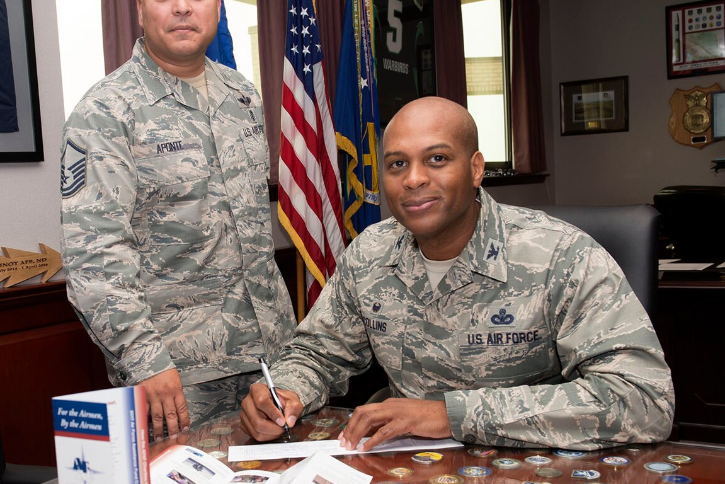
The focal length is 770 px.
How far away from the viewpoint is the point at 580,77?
7.22 m

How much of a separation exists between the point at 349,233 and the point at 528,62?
11.2ft

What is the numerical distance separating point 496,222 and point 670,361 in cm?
191

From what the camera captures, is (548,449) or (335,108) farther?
(335,108)

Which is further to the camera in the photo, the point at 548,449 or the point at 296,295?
the point at 296,295

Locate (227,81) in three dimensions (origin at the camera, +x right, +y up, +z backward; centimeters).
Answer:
(-35, 42, -200)

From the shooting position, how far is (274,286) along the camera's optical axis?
77.7 inches

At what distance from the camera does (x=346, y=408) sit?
1470mm

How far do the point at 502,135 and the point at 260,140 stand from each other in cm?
479

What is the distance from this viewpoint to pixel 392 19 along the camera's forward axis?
4573mm

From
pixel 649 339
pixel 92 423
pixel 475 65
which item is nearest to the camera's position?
pixel 92 423

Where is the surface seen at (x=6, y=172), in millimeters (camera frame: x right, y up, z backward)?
(-1072, 208, -2255)

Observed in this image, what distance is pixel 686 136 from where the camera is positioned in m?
6.70

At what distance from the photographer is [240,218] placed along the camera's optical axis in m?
1.88

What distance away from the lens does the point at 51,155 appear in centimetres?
240

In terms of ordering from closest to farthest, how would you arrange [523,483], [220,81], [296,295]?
1. [523,483]
2. [220,81]
3. [296,295]

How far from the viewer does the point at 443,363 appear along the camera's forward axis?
1.47 m

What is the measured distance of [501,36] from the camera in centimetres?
648

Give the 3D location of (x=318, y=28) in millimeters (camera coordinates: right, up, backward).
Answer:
(-202, 964, -3491)

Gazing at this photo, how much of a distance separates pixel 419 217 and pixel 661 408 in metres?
0.53

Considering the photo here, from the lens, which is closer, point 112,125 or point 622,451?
point 622,451

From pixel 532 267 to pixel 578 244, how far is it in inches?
3.6

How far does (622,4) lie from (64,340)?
6081 millimetres
